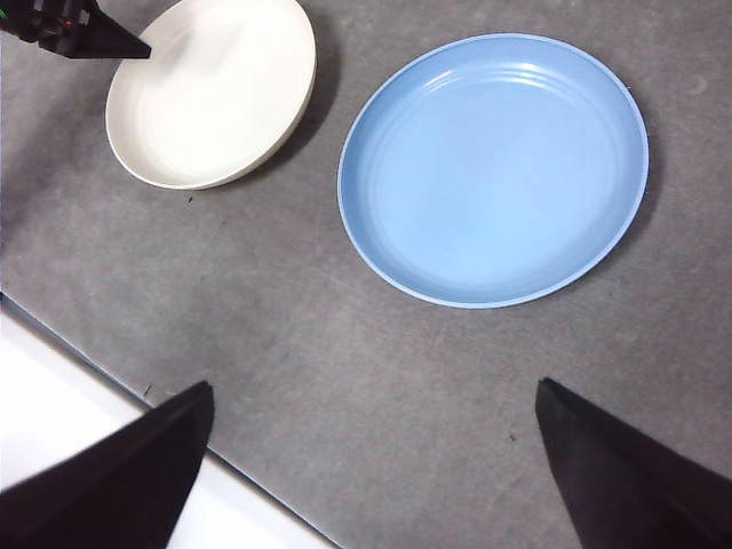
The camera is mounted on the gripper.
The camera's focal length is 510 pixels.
Looking at this image, would you say the blue plate at (x=494, y=166) sits more than 370 millimetres from the gripper's fingertips in a direct line? (Y/N)
N
The blue plate at (x=494, y=166): which way does the white plate at (x=201, y=111) have to move to get there, right or left?
right
